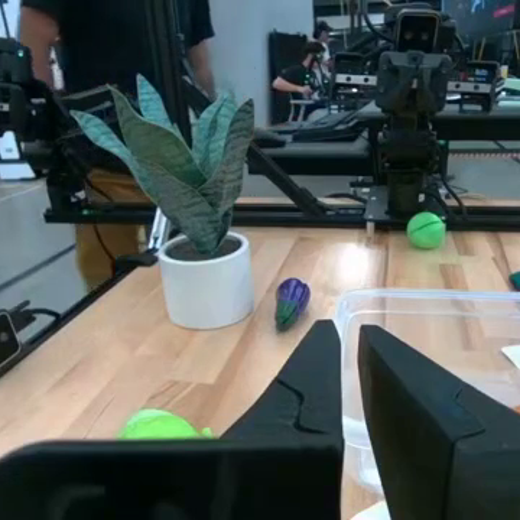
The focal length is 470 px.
What is the separation between the fingertips and the purple eggplant? Measure in cm. Tell me briefly.
Answer:
Right now, the purple eggplant is 37.3 cm from the gripper tips.
